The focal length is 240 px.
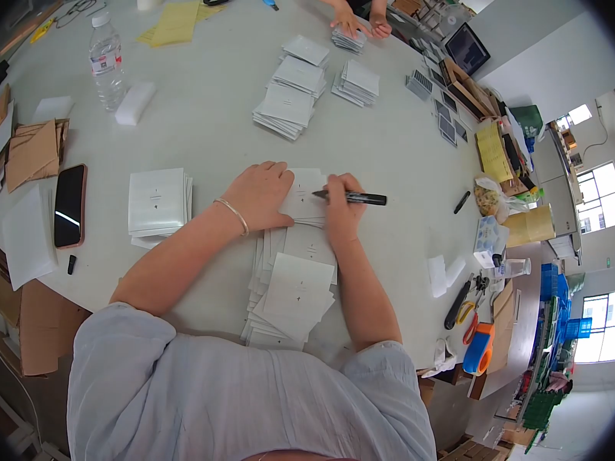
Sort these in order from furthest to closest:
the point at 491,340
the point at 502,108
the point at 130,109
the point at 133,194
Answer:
1. the point at 502,108
2. the point at 491,340
3. the point at 130,109
4. the point at 133,194

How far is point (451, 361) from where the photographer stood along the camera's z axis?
44.6cm

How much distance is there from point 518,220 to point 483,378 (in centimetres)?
58.6

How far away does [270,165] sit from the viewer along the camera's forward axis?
1.141 feet

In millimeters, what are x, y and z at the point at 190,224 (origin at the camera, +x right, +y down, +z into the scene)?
(-145, -8, 269)

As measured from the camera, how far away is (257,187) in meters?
0.30

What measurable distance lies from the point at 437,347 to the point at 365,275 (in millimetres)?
336

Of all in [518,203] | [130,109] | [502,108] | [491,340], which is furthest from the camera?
[502,108]

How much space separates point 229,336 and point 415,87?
84.1 centimetres

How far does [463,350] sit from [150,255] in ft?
2.53

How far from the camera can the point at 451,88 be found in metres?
0.72

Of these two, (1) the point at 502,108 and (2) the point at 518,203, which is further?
(1) the point at 502,108

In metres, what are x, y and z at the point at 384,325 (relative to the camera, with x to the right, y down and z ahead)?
(0.127, 0.156, 0.353)

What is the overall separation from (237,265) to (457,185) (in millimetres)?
650

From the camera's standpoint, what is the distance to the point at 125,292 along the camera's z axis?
0.767 feet

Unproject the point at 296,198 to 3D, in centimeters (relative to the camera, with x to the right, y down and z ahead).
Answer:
(-1.9, -5.2, 39.0)

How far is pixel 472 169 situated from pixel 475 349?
0.58 metres

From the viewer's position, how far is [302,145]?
438mm

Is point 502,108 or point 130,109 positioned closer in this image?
point 130,109

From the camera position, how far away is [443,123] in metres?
0.65

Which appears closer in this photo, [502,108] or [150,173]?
[150,173]

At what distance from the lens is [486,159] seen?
67.6cm

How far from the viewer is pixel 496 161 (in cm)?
62.9
